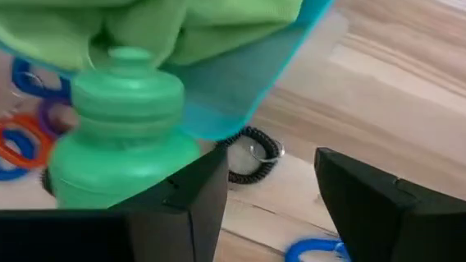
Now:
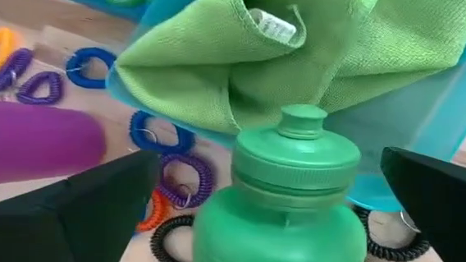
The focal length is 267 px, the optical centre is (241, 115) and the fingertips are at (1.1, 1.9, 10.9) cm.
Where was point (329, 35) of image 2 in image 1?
out of view
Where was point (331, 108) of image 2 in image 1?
[195, 56]
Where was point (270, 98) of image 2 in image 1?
[133, 44]
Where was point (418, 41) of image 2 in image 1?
out of view
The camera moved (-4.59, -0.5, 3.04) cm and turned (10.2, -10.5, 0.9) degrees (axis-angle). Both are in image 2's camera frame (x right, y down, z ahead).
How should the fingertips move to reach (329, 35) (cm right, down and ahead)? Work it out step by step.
Same point in image 1: out of view, so can't triangulate
Depth by eye ~ 13.3 cm
Right of the camera = (x - centre x) * depth / focal length = (329 - 241) * 13.3 / 267 = 4.4 cm
Down from the camera = (y - centre y) * depth / focal length = (35 - 115) * 13.3 / 267 = -4.0 cm
Offset = (right, down, depth) - fingertips = (4.4, -4.0, 13.3) - (1.1, 1.9, 10.9) = (3.3, -5.9, 2.4) cm
Between the fingers? no
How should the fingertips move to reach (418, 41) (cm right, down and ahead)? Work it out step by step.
Same point in image 1: out of view, so can't triangulate
Depth by eye ~ 13.6 cm
Right of the camera = (x - centre x) * depth / focal length = (418 - 241) * 13.6 / 267 = 9.0 cm
Down from the camera = (y - centre y) * depth / focal length = (41 - 115) * 13.6 / 267 = -3.8 cm
Offset = (right, down, depth) - fingertips = (9.0, -3.8, 13.6) - (1.1, 1.9, 10.9) = (7.9, -5.7, 2.7) cm
Between the fingers? no
